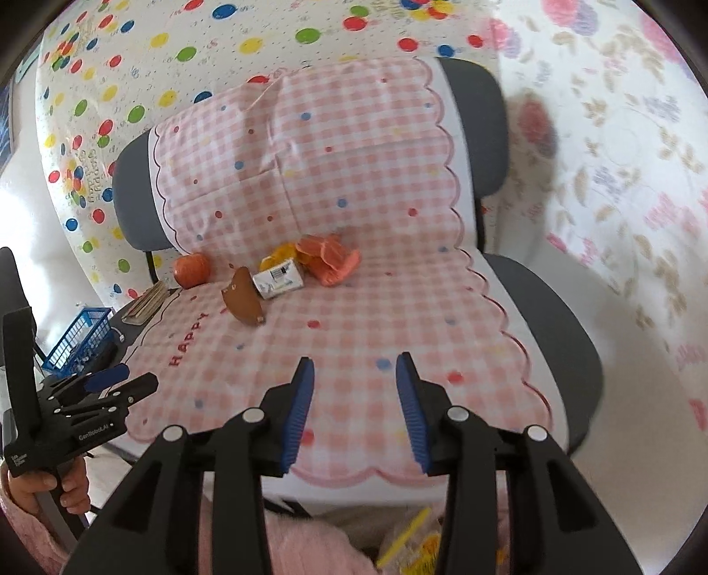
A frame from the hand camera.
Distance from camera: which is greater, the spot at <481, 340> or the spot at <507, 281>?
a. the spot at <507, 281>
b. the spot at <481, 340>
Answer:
a
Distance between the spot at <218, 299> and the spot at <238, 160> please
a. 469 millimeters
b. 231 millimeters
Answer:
b
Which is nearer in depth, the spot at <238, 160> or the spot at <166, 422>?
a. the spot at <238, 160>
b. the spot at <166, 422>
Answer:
b
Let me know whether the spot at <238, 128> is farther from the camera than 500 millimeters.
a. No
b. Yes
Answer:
a
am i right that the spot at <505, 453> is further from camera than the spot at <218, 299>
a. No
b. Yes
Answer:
a
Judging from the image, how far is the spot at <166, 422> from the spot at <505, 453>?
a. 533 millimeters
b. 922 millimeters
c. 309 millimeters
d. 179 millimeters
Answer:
c
